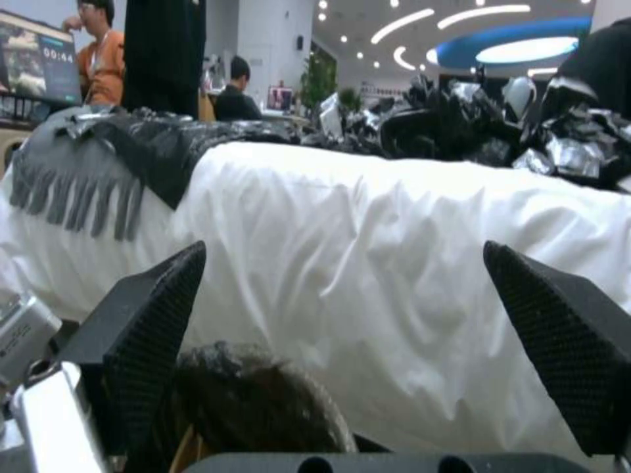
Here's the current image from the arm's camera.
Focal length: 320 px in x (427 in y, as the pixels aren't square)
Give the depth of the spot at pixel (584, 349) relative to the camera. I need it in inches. ~3.2 in
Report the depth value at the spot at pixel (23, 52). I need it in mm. ~1643 mm
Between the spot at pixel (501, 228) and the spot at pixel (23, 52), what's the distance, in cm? ~224.6 cm
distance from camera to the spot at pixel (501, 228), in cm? ~36.9 cm
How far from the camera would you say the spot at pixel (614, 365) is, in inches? ~2.9 in
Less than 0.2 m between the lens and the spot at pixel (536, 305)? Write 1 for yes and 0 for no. 1
